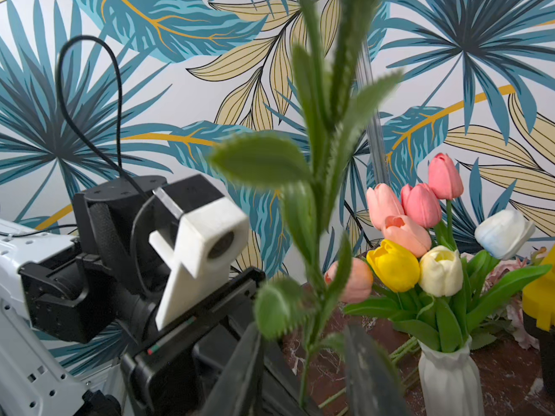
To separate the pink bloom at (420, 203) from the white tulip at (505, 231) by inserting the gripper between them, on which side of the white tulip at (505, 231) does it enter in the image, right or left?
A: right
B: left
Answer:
B
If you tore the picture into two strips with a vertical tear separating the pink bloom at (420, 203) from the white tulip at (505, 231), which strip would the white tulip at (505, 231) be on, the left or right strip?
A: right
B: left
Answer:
A
